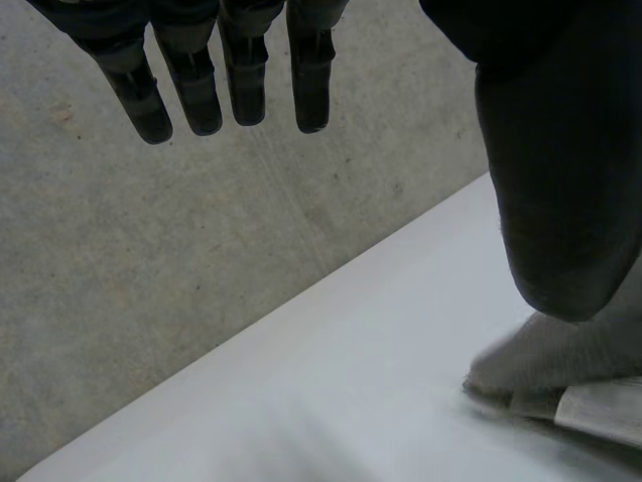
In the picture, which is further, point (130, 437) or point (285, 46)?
point (285, 46)

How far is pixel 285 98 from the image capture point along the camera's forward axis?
68.8 cm

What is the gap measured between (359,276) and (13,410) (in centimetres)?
52.6

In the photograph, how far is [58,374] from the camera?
1.819 ft

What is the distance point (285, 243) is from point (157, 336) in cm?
25.3

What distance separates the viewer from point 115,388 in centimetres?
58.4

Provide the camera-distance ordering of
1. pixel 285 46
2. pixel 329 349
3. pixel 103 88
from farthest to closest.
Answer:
pixel 285 46
pixel 103 88
pixel 329 349

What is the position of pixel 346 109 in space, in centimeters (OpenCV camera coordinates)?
(4.7, -24.5, 73.8)

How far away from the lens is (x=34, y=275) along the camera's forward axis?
1.773 ft

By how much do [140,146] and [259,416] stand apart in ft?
1.40

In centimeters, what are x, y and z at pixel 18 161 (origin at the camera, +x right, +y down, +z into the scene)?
(-40.8, -10.7, 53.1)

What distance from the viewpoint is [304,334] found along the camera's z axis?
54.2 cm

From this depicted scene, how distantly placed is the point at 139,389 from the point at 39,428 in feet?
0.43

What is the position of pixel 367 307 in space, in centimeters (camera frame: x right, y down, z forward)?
(6.3, 9.0, 53.8)

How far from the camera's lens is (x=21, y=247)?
0.53m

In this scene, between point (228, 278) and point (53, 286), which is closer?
point (53, 286)

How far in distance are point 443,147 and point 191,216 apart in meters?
0.53

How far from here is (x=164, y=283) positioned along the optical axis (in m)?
0.61

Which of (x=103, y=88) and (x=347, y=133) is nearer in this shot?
(x=103, y=88)

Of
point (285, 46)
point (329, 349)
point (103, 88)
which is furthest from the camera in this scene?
point (285, 46)

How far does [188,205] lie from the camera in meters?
0.62

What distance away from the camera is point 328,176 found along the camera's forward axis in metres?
0.72

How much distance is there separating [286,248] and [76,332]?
34.1cm
